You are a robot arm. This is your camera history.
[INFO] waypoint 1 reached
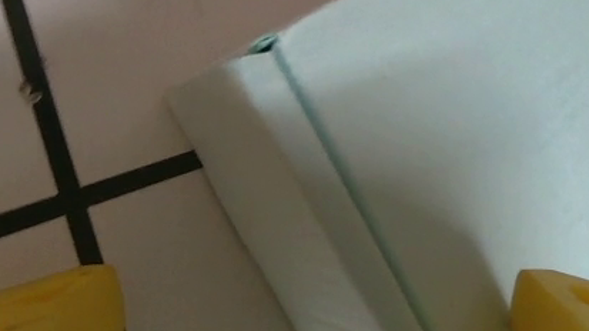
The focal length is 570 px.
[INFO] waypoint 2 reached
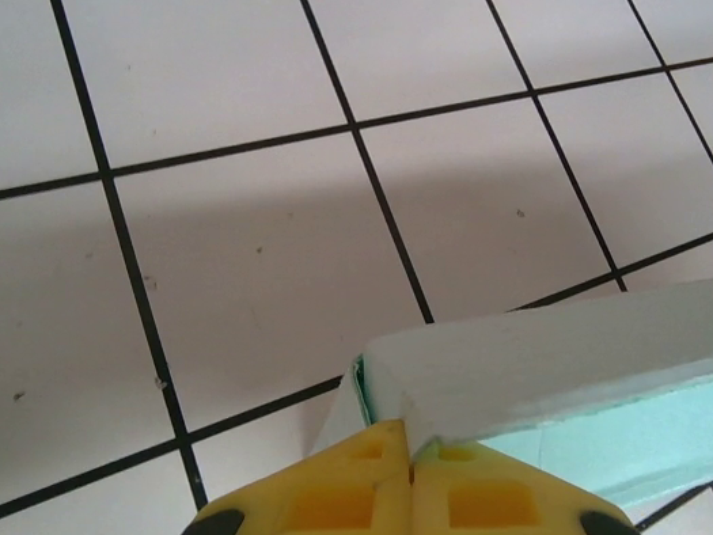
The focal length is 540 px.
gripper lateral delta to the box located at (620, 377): Right: 0.036 metres.
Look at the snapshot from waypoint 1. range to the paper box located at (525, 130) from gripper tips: 0.050 metres.
